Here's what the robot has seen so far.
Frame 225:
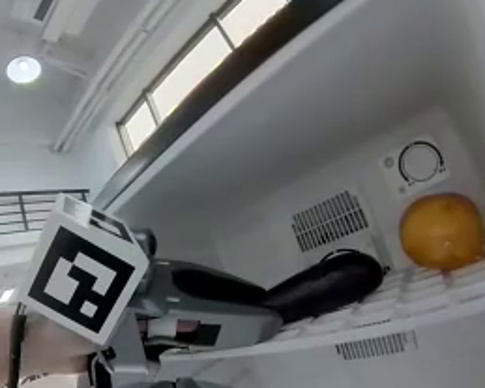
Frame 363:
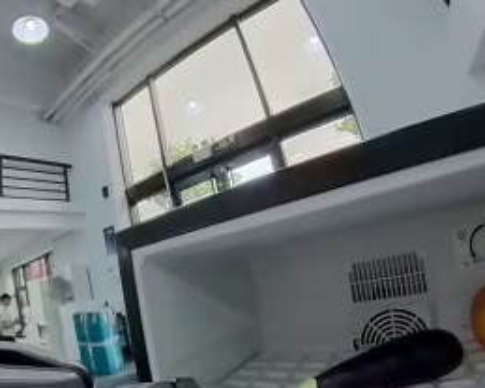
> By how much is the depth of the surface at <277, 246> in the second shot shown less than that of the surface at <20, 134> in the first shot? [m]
3.639
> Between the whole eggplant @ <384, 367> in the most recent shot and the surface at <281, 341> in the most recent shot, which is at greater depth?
surface at <281, 341> in the most recent shot
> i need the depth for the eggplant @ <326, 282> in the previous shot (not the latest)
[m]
0.221
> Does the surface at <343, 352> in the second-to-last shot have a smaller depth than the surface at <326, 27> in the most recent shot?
yes
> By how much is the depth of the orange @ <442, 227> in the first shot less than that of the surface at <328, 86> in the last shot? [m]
3.085
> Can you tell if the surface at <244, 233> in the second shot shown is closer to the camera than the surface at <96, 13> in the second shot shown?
yes
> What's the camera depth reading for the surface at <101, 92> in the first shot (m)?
4.315
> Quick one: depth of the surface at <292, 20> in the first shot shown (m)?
0.146
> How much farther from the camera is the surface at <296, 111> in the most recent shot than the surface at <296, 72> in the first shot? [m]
3.232
